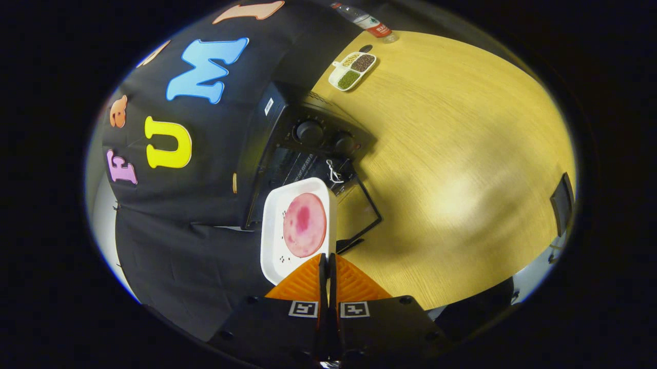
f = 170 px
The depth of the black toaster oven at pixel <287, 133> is 0.21 meters.
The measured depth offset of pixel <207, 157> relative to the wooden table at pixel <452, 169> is 0.39 meters.
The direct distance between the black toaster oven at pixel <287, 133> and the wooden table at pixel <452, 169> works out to 0.24 meters.
